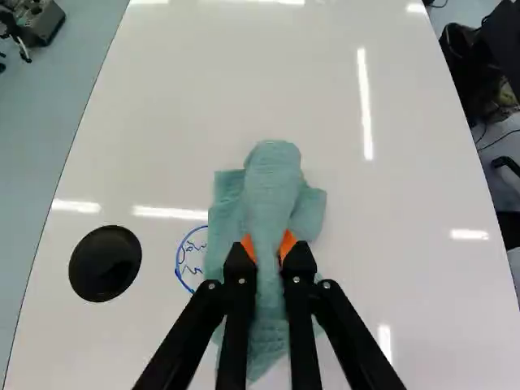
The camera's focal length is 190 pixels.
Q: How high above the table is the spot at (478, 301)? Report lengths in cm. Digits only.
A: 0.0
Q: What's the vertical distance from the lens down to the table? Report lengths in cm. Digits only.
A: 24.7
